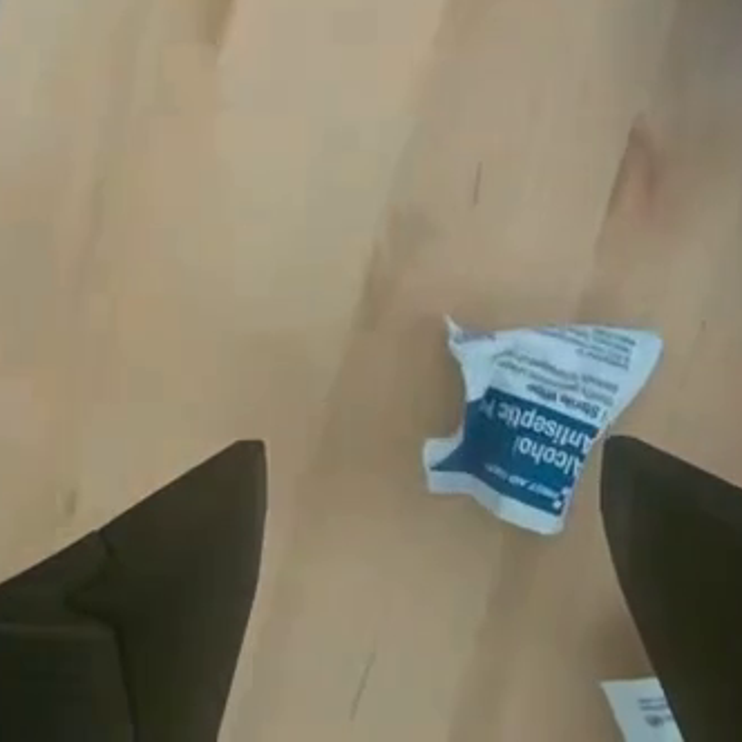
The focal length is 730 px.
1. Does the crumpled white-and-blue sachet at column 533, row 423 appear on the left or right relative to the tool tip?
right
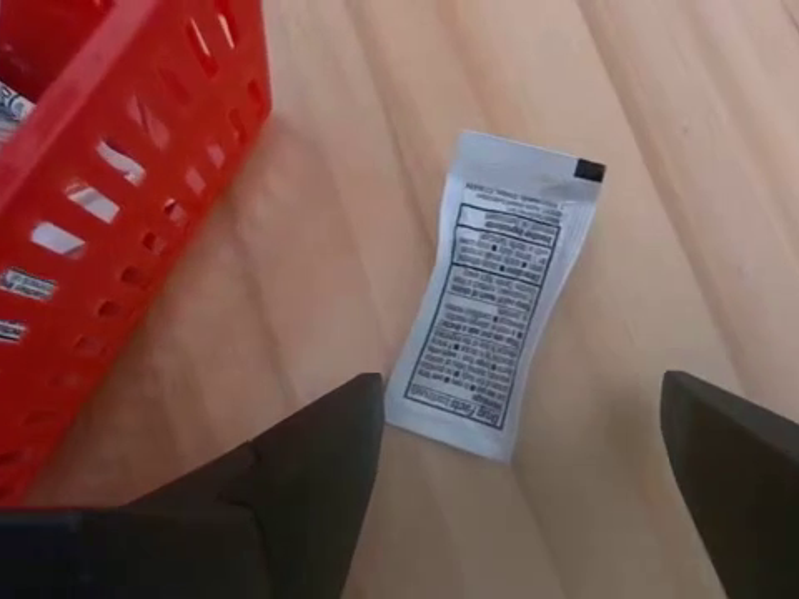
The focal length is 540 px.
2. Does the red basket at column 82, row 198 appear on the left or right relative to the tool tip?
left
